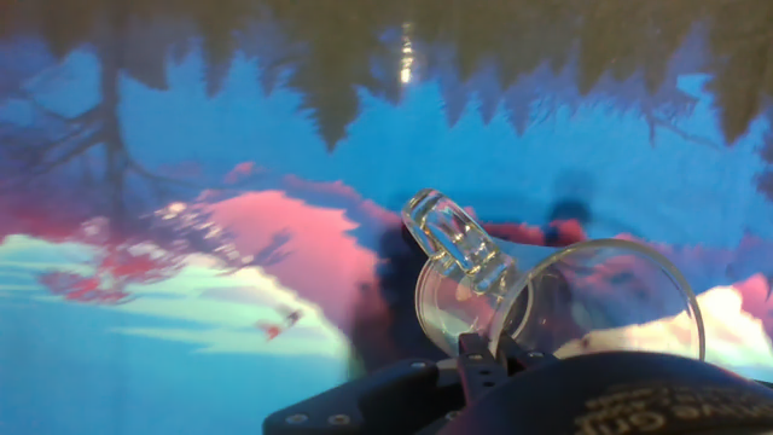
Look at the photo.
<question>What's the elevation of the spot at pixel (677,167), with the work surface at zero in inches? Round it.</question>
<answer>It's 0 inches up.</answer>
